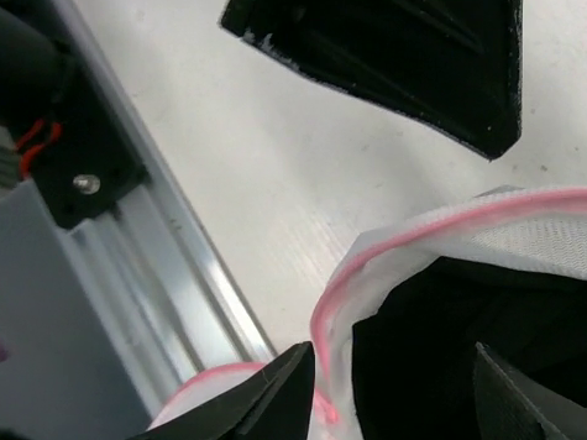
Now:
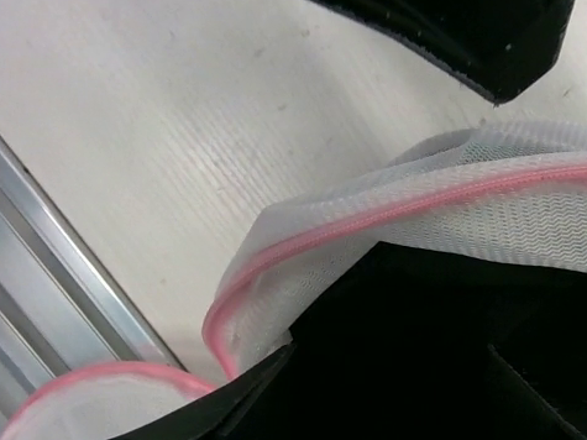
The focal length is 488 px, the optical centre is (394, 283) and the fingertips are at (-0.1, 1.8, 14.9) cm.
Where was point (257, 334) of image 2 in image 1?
[346, 326]
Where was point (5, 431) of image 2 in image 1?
[160, 413]
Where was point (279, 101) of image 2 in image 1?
[377, 181]
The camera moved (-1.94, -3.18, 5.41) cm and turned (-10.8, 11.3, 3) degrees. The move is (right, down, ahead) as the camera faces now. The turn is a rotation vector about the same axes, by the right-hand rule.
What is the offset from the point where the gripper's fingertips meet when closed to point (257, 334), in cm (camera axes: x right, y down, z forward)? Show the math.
Match in image 1: (346, 326)
Lens distortion: small
Without the rotation = (346, 326) rotated by (10.8, -11.3, -3) degrees = (245, 239)
Shift in y = 239 - 334 = -95 px
Pixels from centre = 239 - 283 = -44 px
Depth = (focal length * move down - pixels from centre * move ahead) / shift = (488 * (-3.18) - (-44) * 5.41) / (-95) = (-1551.84 - (-238.04)) / (-95) = -1313.8 / (-95) = 13.8 cm
Right of the camera = (x - centre x) * depth / focal length = (257 - 394) * 13.8 / 488 = -3.9 cm
Down from the camera = (y - centre y) * depth / focal length = (334 - 283) * 13.8 / 488 = 1.4 cm
Offset = (right, down, depth) - fingertips = (-3.9, 1.4, 13.8) - (-0.1, 1.8, 14.9) = (-3.8, -0.4, -1.1) cm
Between the fingers? maybe
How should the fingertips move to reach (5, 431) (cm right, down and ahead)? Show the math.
Match in image 1: (160, 413)
Lens distortion: small
Without the rotation = (160, 413) rotated by (10.8, -11.3, -3) degrees = (45, 343)
Shift in y = 343 - 431 = -88 px
Pixels from centre = 343 - 283 = 60 px
Depth = (focal length * move down - pixels from centre * move ahead) / shift = (488 * (-3.18) - 60 * 5.41) / (-88) = (-1551.84 - 324.6) / (-88) = -1876.44 / (-88) = 21.3 cm
Right of the camera ≈ -17.2 cm
Down from the camera ≈ 6.6 cm
Offset = (right, down, depth) - fingertips = (-17.2, 6.6, 21.3) - (-0.1, 1.8, 14.9) = (-17.1, 4.8, 6.4) cm
Between the fingers? no
